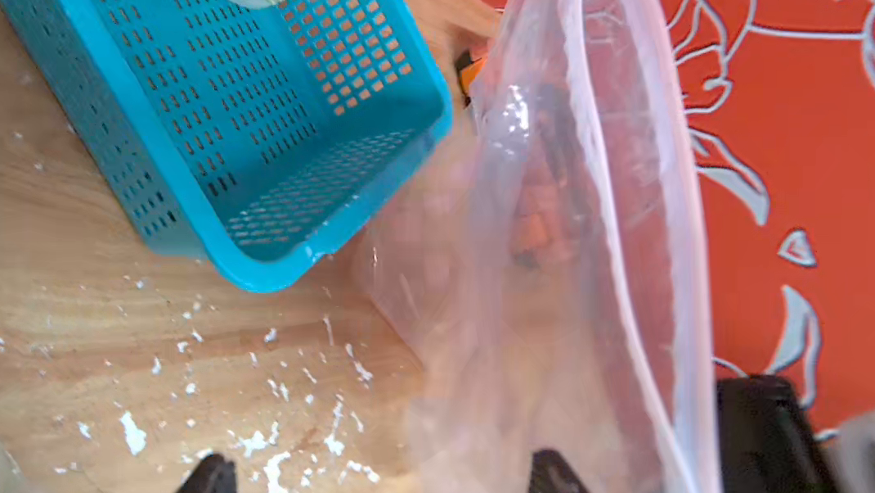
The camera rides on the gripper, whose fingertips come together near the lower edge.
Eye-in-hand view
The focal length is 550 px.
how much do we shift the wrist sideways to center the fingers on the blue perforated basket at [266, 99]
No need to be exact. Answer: My estimate is 9 cm left.
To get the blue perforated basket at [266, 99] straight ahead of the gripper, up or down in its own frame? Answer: You'd move down.
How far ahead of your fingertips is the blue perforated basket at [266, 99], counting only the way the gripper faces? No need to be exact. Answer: About 34 cm.
